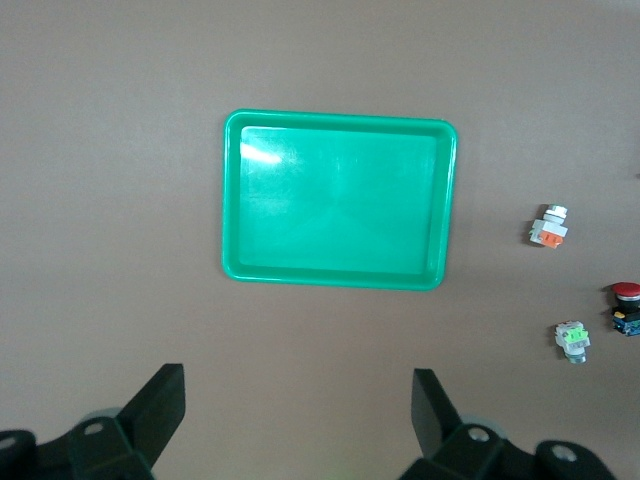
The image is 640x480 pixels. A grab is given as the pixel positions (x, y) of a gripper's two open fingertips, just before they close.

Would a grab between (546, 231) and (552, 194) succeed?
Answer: No

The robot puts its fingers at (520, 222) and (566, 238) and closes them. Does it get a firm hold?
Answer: Yes

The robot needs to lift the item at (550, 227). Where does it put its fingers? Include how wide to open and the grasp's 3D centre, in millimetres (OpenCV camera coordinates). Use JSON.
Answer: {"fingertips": [[517, 225], [571, 227]], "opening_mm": 86, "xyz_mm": [342, -27, 595]}

